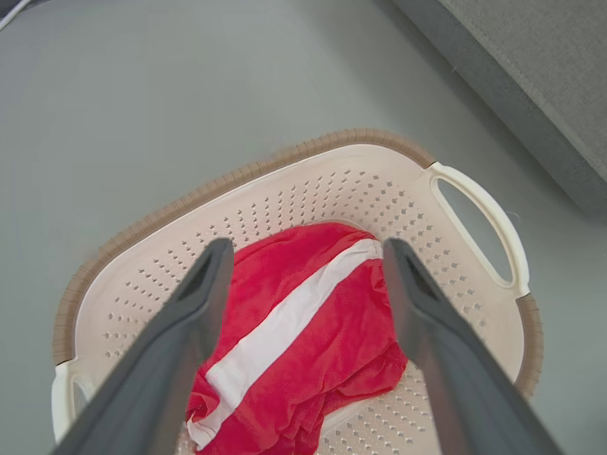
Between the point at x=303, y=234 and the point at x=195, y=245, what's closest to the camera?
point at x=195, y=245

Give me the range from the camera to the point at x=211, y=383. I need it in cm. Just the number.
27.5

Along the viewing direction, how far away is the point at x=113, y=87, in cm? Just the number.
37.4

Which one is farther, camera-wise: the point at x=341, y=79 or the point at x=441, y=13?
point at x=341, y=79

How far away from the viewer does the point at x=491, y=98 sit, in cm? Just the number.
38.1

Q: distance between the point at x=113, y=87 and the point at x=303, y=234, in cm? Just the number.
24.6

